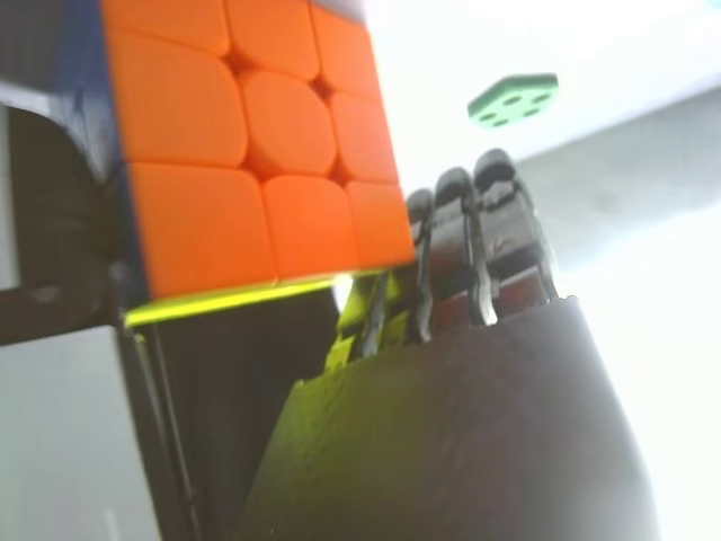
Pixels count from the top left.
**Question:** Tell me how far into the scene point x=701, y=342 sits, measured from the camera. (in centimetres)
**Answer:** 33.6 centimetres

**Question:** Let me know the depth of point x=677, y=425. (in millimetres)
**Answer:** 339 millimetres

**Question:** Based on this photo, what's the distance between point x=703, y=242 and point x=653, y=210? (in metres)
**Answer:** 0.052 metres

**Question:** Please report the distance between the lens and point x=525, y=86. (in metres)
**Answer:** 0.227 metres

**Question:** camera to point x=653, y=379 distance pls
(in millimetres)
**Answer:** 352 millimetres

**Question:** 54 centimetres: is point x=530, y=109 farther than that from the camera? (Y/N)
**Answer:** N

